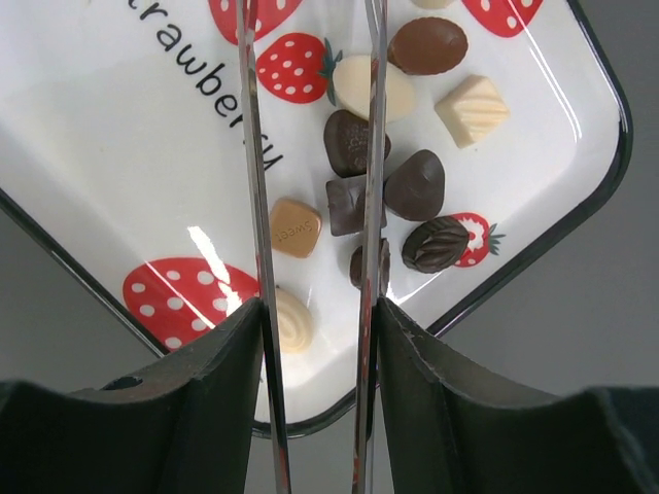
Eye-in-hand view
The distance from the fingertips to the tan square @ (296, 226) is 6 cm.
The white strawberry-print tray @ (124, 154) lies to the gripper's left.
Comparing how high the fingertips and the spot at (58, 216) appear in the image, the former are lower.
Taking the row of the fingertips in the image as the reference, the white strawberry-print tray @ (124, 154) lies above it.
